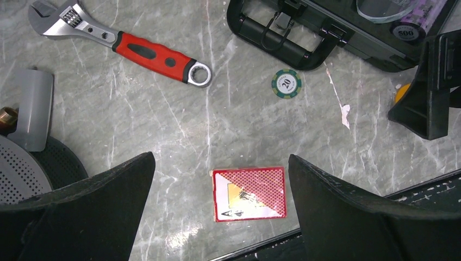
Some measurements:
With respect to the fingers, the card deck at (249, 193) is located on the right.
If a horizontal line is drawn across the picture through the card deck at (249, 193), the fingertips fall above it.
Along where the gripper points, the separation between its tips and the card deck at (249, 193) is 45 mm.
